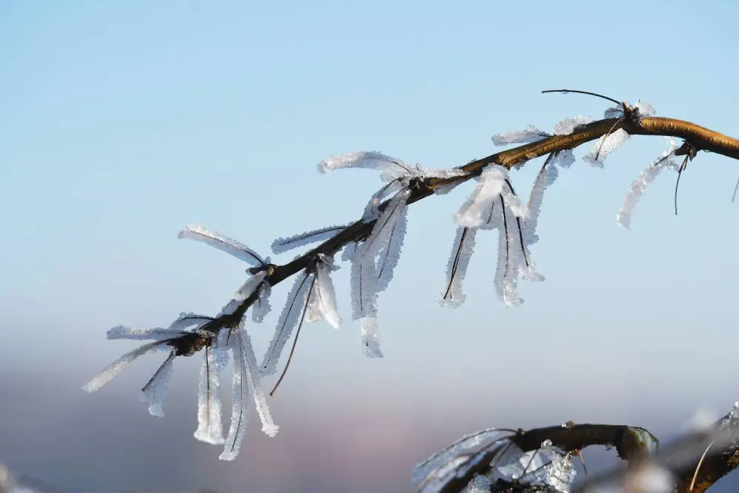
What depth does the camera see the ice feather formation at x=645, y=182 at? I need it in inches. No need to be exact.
7 inches

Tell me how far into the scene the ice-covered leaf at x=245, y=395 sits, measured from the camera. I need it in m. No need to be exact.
0.17 metres

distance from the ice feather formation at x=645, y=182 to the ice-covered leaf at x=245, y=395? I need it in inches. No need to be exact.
4 inches

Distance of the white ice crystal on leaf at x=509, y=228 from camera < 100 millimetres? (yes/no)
no

